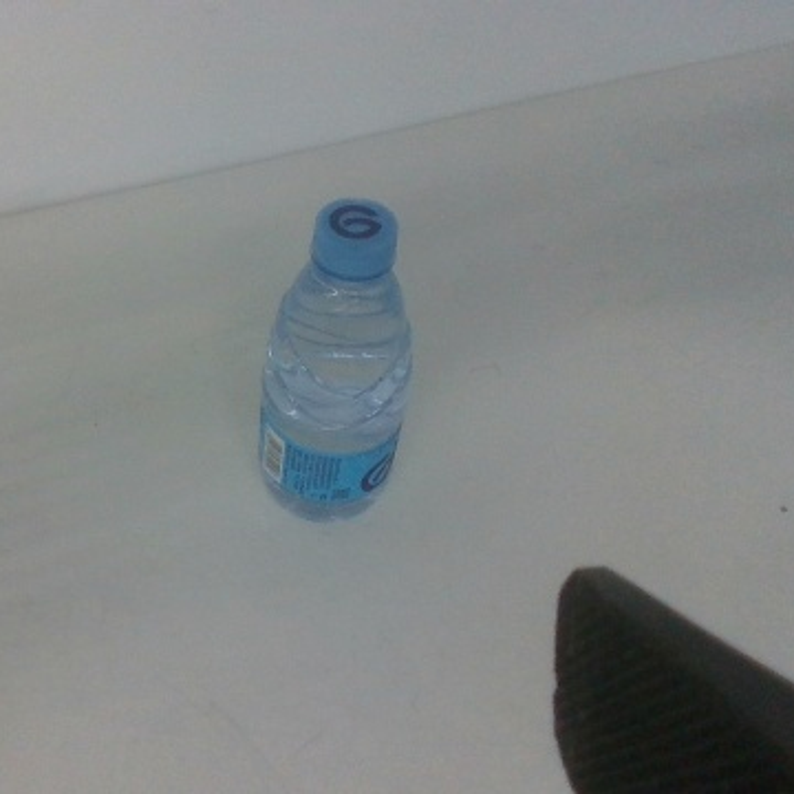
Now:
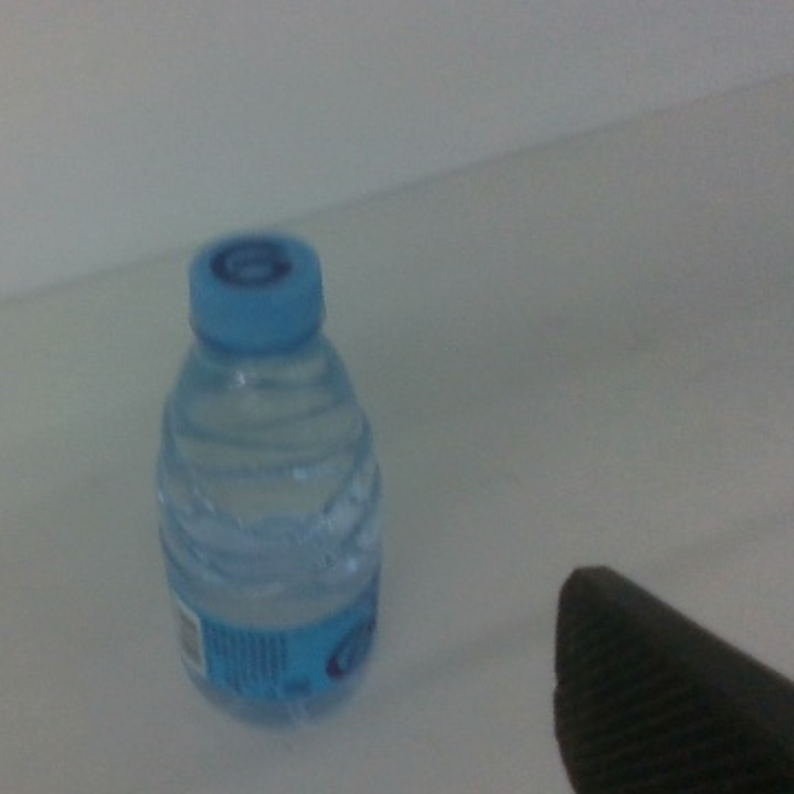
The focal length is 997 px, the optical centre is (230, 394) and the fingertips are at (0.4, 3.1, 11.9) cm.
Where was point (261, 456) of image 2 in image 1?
[341, 341]
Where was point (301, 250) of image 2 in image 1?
[384, 215]
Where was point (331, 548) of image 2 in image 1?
[376, 405]
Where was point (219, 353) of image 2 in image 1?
[325, 275]
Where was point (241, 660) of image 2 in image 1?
[308, 472]
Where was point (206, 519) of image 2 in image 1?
[298, 375]
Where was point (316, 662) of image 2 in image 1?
[356, 479]
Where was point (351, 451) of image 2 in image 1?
[398, 345]
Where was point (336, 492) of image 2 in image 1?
[385, 371]
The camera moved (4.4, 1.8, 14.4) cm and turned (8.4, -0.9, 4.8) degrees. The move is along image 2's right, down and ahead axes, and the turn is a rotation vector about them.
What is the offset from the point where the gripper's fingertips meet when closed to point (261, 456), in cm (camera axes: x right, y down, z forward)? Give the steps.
Match in image 1: (341, 341)
Lens distortion: small
With the camera's turn undone = (341, 341) rotated by (-8.4, 0.9, -4.8) degrees = (358, 478)
Shift in x = 358 - 261 = 97 px
Pixels from centre = 358 - 230 = 128 px
Depth = (focal length * move right - pixels from centre * move ahead) / shift = (997 * 4.4 - 128 * 14.4) / 97 = (4386.8 - 1843.2) / 97 = 2543.6 / 97 = 26.2 cm
Right of the camera = (x - centre x) * depth / focal length = (261 - 230) * 26.2 / 997 = 0.8 cm
Down from the camera = (y - centre y) * depth / focal length = (456 - 394) * 26.2 / 997 = 1.6 cm
Offset = (right, down, depth) - fingertips = (0.8, 1.6, 26.2) - (0.4, 3.1, 11.9) = (0.4, -1.5, 14.3) cm
Would the fingertips close on that exact spot? no
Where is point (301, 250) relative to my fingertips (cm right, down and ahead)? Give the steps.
Match in image 1: (384, 215)
Lens distortion: small
With the camera's turn undone = (384, 215) rotated by (-8.4, 0.9, -4.8) degrees = (388, 350)
Shift in y = 350 - 250 = 100 px
Pixels from centre = 350 - 394 = -44 px
Depth = (focal length * move down - pixels from centre * move ahead) / shift = (997 * 1.8 - (-44) * 14.4) / 100 = (1794.6 - (-633.6)) / 100 = 2428.2 / 100 = 24.3 cm
Right of the camera = (x - centre x) * depth / focal length = (301 - 230) * 24.3 / 997 = 1.7 cm
Down from the camera = (y - centre y) * depth / focal length = (250 - 394) * 24.3 / 997 = -3.5 cm
Offset = (right, down, depth) - fingertips = (1.7, -3.5, 24.3) - (0.4, 3.1, 11.9) = (1.3, -6.6, 12.4) cm
Would the fingertips close on that exact spot? no
